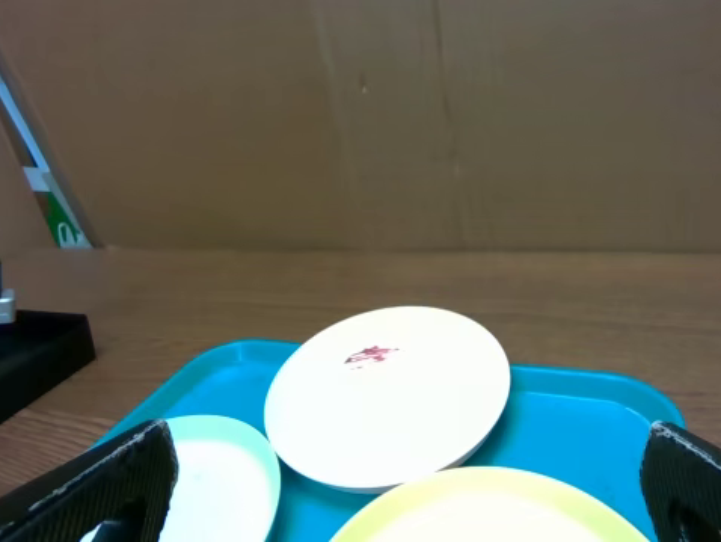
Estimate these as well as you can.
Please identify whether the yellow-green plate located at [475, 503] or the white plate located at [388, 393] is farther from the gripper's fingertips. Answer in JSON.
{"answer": "white plate"}
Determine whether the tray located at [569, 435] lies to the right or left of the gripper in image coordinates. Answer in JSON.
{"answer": "right"}
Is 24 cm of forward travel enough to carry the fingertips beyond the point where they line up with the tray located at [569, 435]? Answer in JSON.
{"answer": true}
